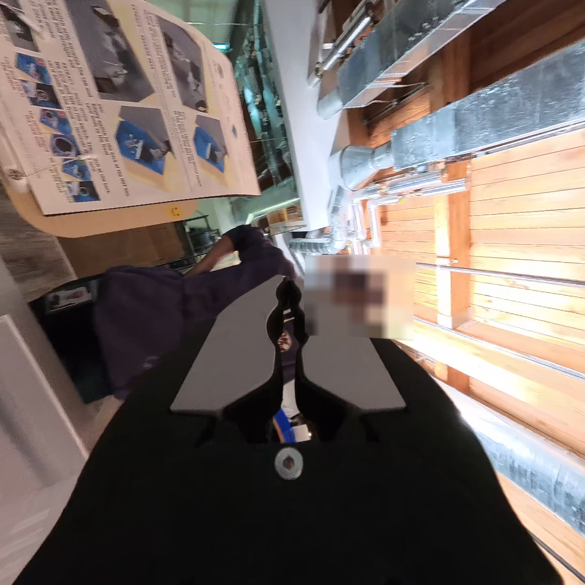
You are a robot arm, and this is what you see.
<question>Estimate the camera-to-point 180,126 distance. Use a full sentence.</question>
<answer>Measured from the camera, point 180,126 is 417 mm away.</answer>
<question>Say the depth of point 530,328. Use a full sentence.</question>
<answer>The camera sees point 530,328 at a depth of 2160 mm.</answer>
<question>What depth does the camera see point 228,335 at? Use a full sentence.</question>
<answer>The camera sees point 228,335 at a depth of 88 mm.</answer>
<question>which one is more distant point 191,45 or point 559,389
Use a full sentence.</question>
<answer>Between point 559,389 and point 191,45, the one that lies farther from the camera is point 559,389.</answer>
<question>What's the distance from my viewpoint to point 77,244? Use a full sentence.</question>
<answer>In this image, the depth of point 77,244 is roughly 2205 mm.</answer>
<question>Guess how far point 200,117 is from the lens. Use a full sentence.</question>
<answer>In this image, the depth of point 200,117 is roughly 446 mm.</answer>
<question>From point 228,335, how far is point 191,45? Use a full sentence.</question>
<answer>The distance of point 228,335 from point 191,45 is about 586 mm.</answer>
